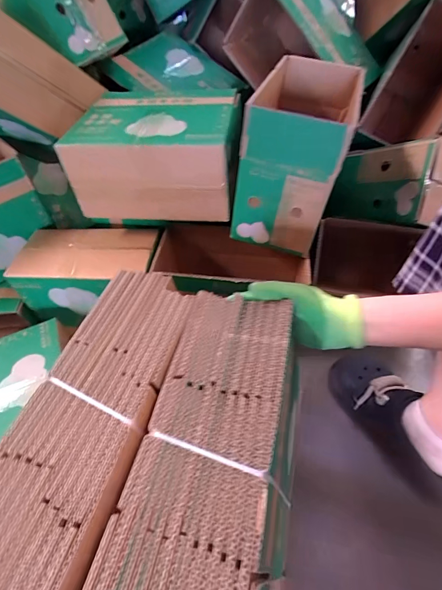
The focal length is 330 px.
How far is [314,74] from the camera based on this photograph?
60.4cm

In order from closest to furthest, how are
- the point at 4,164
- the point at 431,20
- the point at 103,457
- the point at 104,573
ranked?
the point at 104,573 < the point at 103,457 < the point at 4,164 < the point at 431,20

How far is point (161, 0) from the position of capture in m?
0.876

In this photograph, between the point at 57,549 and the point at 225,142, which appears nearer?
the point at 57,549

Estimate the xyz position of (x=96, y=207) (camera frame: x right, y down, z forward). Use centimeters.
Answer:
(-21.9, -15.5, 58.2)

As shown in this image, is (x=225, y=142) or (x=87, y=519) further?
(x=225, y=142)

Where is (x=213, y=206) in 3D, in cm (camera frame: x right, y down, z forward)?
(-1.3, -14.8, 54.9)

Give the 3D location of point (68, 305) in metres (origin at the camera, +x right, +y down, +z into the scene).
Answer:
(-0.295, 0.019, 0.638)

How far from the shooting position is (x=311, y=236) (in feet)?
1.753

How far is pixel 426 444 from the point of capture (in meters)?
0.489

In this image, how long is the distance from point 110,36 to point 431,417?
898 mm

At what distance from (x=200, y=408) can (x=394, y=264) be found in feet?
2.409

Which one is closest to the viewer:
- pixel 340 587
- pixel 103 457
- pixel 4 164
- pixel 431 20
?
pixel 103 457

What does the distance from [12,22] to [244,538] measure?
0.739 metres

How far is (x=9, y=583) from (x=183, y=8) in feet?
3.884

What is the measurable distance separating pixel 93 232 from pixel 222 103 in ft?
1.095

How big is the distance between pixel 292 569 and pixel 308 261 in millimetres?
466

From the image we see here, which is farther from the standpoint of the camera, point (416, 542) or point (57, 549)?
point (416, 542)

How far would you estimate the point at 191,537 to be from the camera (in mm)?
276

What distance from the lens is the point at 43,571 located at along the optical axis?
0.263m

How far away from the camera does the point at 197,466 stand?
0.309 m

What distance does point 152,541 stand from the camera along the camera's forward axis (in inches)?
10.84

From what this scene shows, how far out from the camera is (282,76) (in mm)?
588
